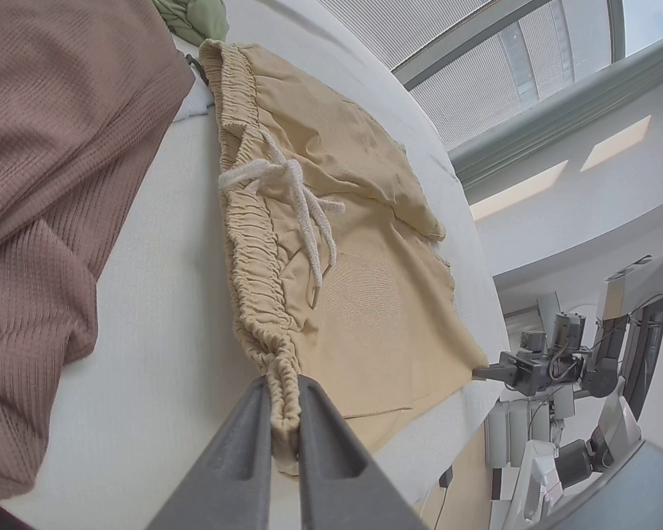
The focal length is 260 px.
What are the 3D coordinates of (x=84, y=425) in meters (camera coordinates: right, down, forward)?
(-0.100, 0.073, 0.069)

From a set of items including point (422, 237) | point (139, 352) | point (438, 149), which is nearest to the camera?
point (139, 352)

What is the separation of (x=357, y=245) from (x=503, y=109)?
196.2 cm

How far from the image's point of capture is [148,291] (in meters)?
0.112

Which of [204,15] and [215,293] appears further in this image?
[204,15]

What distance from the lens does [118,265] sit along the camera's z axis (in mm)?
102

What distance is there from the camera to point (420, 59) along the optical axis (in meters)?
1.177

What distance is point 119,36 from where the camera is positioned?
8.8cm

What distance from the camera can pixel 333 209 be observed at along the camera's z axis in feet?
0.646

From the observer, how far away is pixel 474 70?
1.196 meters

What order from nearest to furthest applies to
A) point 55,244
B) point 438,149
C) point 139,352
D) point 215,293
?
point 55,244, point 139,352, point 215,293, point 438,149

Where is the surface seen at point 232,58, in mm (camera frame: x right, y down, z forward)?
(-73, -167, 160)

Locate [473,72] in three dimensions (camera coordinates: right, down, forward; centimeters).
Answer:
(87.1, -106.4, 120.6)

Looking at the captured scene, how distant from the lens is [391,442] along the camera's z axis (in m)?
0.229

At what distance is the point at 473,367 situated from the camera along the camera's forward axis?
0.389 metres

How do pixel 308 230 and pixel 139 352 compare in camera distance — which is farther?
pixel 308 230

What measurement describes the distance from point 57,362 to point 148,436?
56mm

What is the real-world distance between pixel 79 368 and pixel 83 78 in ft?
0.468

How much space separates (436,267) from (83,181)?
45.1cm

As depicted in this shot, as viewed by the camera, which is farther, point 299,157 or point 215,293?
point 299,157

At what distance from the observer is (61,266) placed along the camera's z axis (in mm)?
70

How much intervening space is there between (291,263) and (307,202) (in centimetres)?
4.5

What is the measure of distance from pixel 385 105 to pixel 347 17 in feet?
2.717
